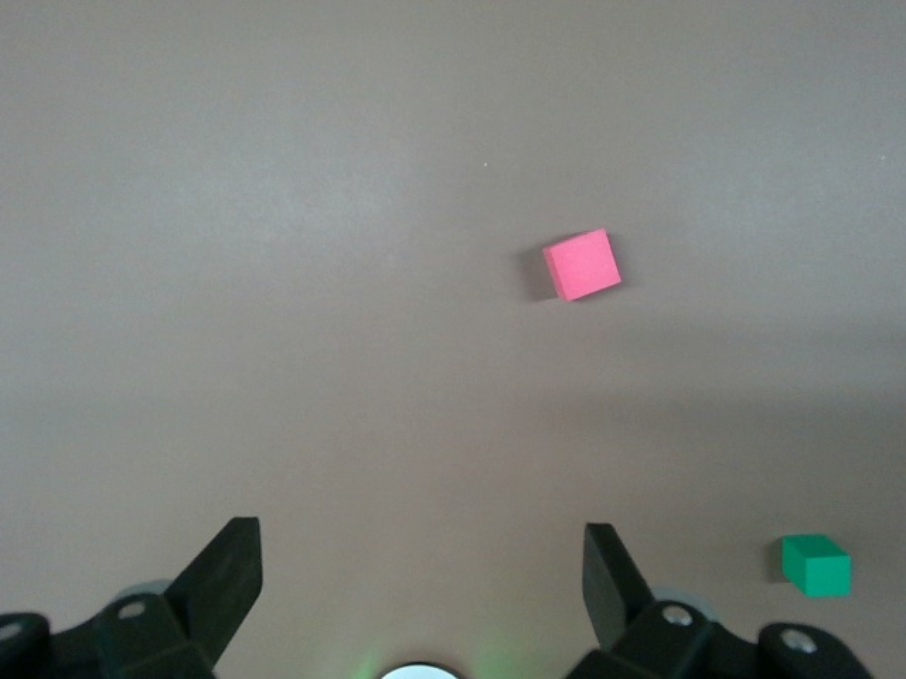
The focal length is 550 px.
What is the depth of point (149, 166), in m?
0.63
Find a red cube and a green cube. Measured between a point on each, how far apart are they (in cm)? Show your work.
Red cube: at (582, 266), depth ≈ 56.9 cm
Green cube: at (817, 563), depth ≈ 62.3 cm
Offset in the image plane ≈ 43.6 cm
Depth offset = 62.3 - 56.9 = 5.4 cm
Total distance = sqrt(offset in the image plane^2 + depth offset^2) = sqrt(43.6^2 + 5.4^2) = 43.9 cm
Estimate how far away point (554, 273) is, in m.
0.60
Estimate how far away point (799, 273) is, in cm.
61.7
